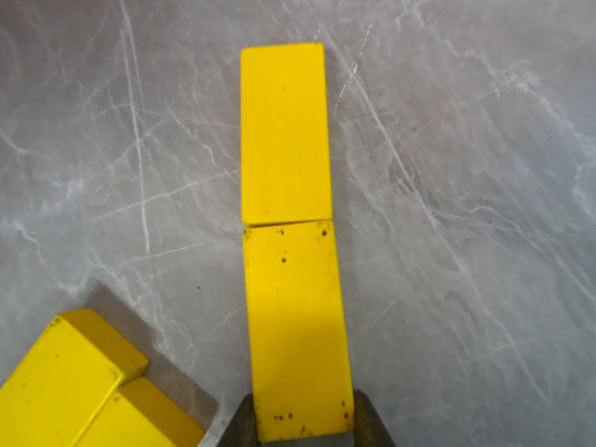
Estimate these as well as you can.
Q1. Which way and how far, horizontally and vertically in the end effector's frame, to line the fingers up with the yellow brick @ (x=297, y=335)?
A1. 0.004 m left and 0.023 m up

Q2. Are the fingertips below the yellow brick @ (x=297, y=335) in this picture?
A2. yes

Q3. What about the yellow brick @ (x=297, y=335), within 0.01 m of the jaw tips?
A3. no

